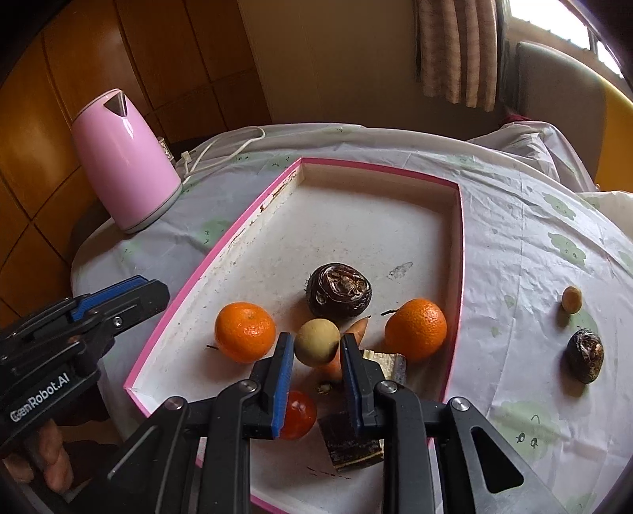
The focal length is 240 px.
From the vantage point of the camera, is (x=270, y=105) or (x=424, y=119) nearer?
(x=424, y=119)

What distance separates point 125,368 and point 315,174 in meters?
0.296

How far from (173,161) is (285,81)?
1153 millimetres

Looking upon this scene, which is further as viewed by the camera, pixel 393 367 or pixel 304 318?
pixel 304 318

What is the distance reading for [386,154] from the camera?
29.6 centimetres

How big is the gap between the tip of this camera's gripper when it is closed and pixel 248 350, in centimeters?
4.2

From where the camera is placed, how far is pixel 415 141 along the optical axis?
11.98 inches

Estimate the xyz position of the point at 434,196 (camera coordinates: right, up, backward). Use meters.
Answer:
(0.125, 0.083, -0.223)

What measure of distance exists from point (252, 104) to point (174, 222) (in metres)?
1.428

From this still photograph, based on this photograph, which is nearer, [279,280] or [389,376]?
[389,376]

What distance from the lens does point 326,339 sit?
120 millimetres

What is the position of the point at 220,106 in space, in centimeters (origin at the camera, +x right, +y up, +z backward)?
(-54.3, 97.6, -107.6)

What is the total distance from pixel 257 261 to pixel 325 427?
0.500ft

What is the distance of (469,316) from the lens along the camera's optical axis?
156mm

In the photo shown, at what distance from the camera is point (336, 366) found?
0.440 ft

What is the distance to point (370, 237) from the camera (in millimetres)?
213

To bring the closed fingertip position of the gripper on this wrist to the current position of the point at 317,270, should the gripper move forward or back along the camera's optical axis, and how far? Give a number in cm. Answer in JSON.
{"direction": "forward", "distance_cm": 3.9}

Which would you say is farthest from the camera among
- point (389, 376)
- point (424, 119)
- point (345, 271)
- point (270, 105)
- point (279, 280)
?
point (270, 105)

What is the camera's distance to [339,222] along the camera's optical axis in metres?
0.229

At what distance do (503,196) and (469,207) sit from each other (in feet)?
0.222

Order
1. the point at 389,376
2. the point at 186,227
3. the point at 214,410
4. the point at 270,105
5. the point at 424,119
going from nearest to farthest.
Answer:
1. the point at 214,410
2. the point at 389,376
3. the point at 186,227
4. the point at 424,119
5. the point at 270,105

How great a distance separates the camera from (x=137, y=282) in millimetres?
127

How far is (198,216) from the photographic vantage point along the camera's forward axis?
29.1 cm

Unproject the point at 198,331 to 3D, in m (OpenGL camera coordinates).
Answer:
(-0.094, -0.044, -0.178)

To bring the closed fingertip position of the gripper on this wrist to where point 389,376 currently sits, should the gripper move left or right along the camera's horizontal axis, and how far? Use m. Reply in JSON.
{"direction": "right", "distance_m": 0.037}

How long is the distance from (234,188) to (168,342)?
23.0 centimetres

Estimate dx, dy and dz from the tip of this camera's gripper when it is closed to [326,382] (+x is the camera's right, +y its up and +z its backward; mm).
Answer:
(6, -25, -1)
